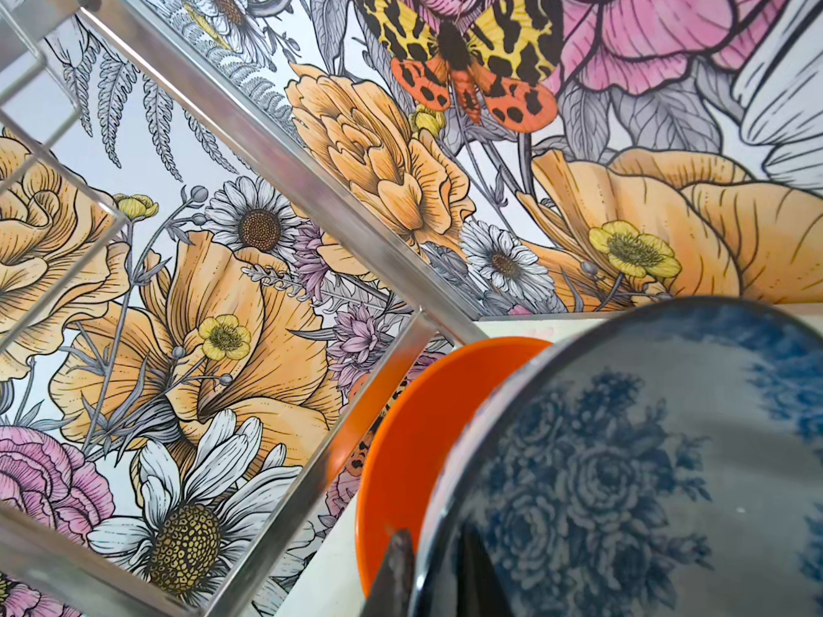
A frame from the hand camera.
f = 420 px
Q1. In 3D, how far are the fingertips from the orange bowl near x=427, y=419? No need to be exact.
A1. Something like 5cm.

